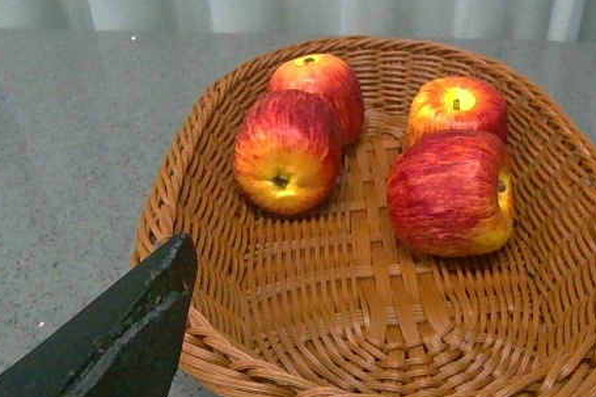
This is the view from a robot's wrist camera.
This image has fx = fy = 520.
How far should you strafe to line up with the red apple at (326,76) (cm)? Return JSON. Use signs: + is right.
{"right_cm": -3.1}
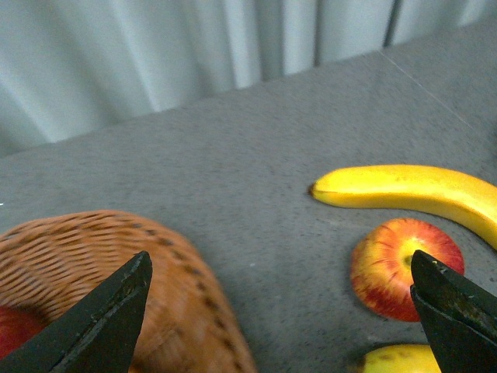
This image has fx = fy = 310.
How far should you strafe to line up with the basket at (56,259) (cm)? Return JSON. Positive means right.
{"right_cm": -16.0}
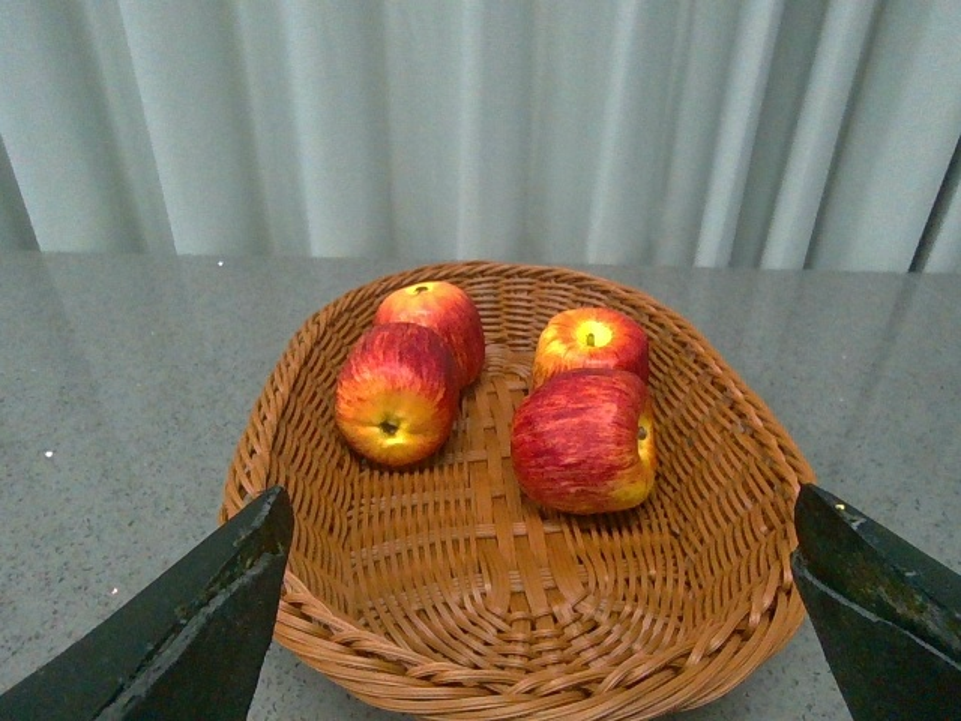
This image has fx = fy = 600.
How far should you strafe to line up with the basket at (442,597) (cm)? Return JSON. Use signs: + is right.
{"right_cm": -2.5}
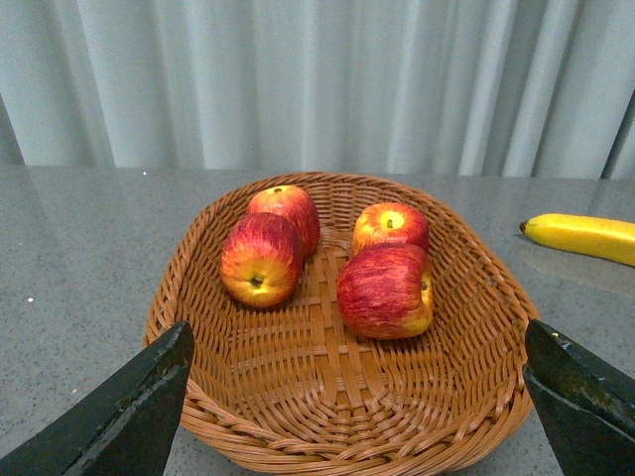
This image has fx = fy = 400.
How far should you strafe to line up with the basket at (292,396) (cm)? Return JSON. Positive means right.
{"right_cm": -2.4}
